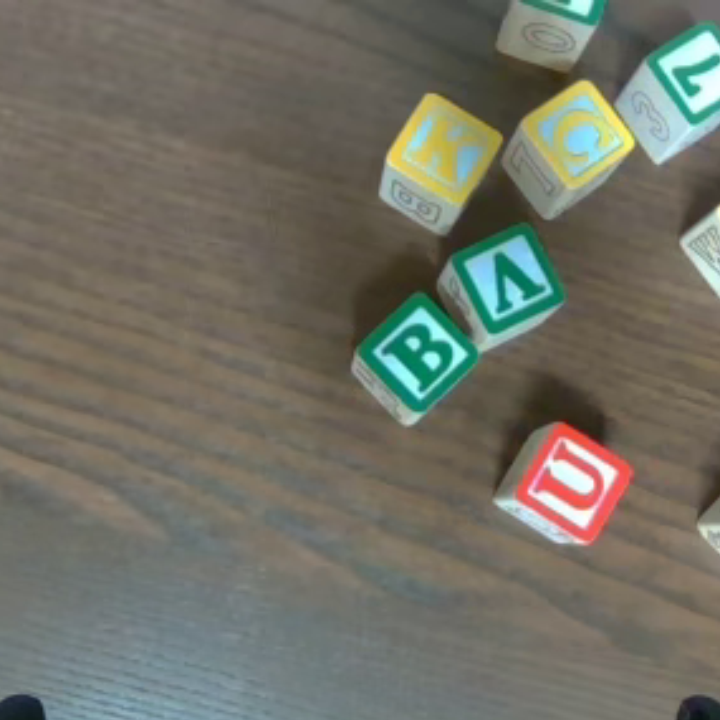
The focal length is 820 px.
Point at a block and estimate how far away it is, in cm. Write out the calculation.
Location: (690, 87)
Endpoints: (654, 51), (712, 130)
Size in the image = sqrt((712 - 654)**2 + (130 - 51)**2) = 98 px
True size ~ 3.4 cm
Distance = focal length * true size / size in the image = 820 * 3.4 / 98 = 28.4 cm
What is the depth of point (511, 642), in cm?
28.9
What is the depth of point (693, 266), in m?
0.306
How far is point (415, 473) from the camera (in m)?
0.293
